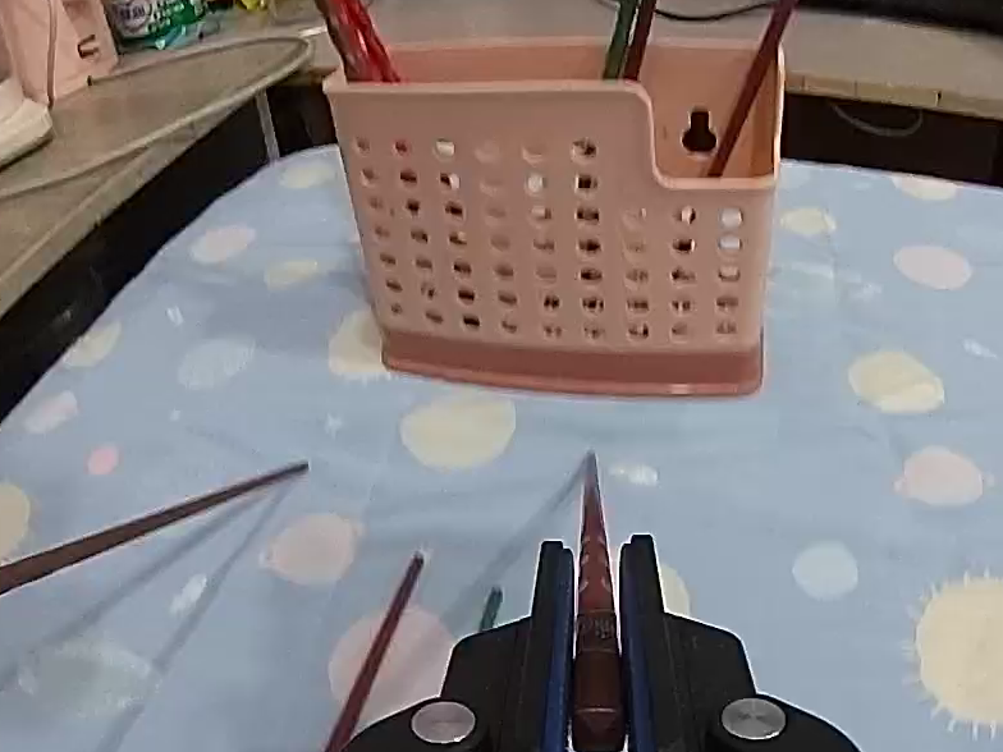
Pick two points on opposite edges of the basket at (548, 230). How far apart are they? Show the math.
Actual span: about 16.0 cm
Edge pixels: (546, 390), (555, 40)
Span in the image = sqrt((555 - 546)^2 + (390 - 40)^2) = 350 px
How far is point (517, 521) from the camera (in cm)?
30.9
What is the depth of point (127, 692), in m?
0.247
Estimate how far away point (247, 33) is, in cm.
78.1
